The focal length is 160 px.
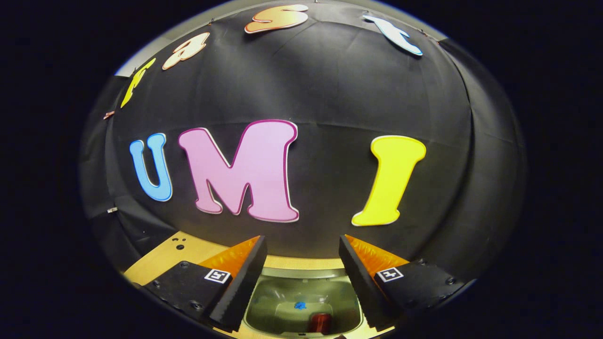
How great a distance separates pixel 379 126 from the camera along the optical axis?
0.288 meters

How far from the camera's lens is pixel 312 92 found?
276 millimetres

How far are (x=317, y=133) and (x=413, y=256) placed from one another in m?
0.777

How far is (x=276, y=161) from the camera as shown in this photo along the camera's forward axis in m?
0.340

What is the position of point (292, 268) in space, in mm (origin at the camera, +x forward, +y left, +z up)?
(537, 41, -463)

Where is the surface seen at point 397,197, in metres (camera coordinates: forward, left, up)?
(0.353, -0.265, -0.074)

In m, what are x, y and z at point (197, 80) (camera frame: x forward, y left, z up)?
(0.262, 0.290, 0.295)

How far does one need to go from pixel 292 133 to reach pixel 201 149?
0.249 meters

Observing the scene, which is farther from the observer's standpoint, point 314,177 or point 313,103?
point 314,177

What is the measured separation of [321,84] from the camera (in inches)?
10.53

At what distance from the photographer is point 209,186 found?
1.258 feet

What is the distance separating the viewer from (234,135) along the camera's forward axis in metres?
0.321

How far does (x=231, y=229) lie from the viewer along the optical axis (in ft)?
1.571

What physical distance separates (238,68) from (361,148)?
370mm

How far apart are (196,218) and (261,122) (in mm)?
498

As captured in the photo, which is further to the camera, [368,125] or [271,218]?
[271,218]

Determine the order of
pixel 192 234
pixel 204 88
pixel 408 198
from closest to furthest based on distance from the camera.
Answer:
pixel 204 88 → pixel 408 198 → pixel 192 234

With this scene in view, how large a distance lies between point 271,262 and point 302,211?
40.8cm

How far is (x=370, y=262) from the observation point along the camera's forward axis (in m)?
0.084

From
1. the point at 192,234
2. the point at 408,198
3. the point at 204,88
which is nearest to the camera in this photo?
the point at 204,88

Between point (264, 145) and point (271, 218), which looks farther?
point (271, 218)

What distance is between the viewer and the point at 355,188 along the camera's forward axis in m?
0.354

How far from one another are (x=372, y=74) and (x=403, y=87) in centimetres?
8.6
